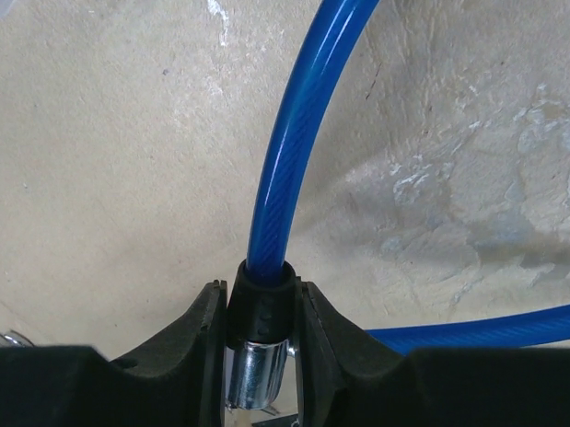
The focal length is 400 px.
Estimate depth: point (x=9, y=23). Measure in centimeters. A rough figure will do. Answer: 16 cm
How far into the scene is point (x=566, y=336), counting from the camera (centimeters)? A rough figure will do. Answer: 15 cm
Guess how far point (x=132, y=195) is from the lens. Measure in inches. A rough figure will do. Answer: 8 in
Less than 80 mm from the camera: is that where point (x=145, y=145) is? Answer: no
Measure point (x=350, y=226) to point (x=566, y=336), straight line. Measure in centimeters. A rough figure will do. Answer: 9 cm
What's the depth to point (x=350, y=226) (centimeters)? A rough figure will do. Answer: 18 cm
